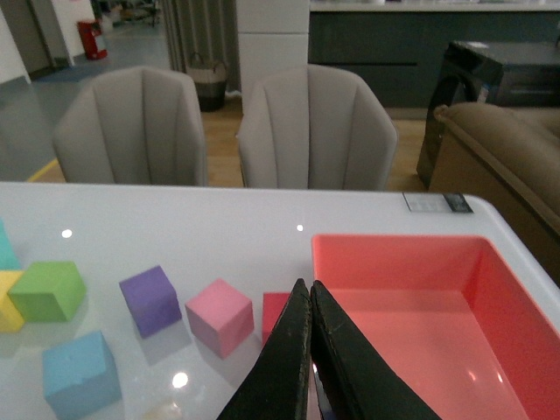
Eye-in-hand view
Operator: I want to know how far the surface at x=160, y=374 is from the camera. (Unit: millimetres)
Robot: Around 425 millimetres
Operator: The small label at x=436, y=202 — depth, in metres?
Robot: Around 0.74 metres
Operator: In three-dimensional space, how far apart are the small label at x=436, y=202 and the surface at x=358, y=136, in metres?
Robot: Around 0.34 metres
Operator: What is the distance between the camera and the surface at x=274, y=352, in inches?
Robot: Around 3 inches
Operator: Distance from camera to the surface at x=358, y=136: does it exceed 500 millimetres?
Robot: Yes
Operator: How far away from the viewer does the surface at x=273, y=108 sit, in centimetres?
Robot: Around 97 centimetres
